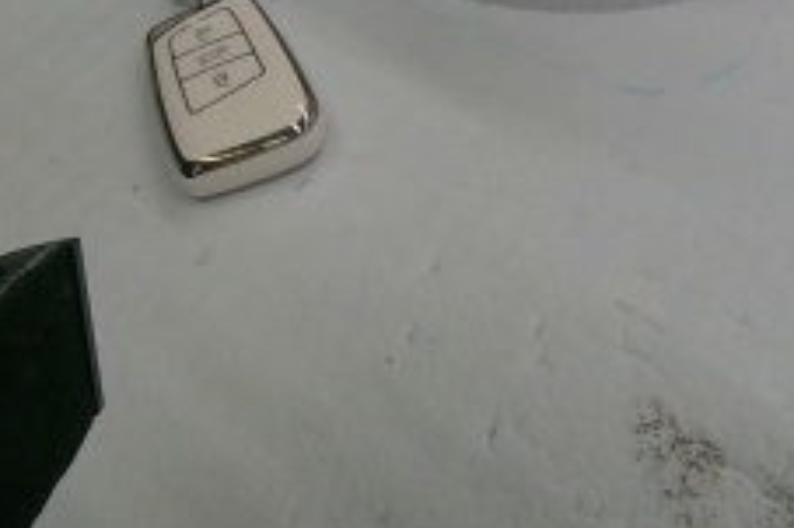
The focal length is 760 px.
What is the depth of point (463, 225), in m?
0.19
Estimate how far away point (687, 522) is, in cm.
14.1
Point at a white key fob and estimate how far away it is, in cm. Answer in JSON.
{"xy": [239, 106], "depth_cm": 19.3}
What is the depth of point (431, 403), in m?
0.16
